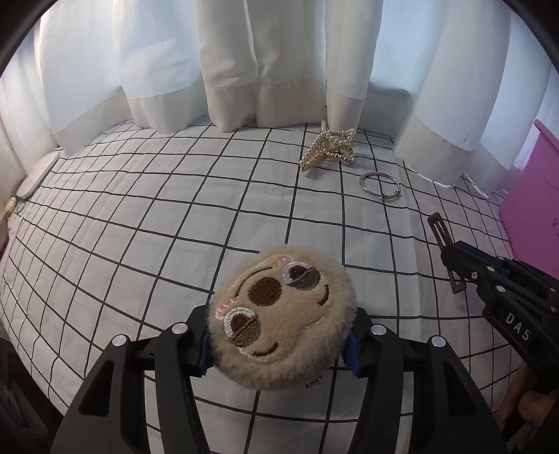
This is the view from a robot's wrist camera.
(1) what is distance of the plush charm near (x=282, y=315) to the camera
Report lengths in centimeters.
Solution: 8 cm
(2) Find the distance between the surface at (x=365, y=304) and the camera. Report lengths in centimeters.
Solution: 14 cm
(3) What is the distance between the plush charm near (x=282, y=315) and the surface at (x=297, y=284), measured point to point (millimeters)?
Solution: 15 mm
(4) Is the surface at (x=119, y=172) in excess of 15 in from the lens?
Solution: no
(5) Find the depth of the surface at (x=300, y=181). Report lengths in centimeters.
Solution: 21 cm
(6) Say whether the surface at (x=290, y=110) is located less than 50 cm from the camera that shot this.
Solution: yes
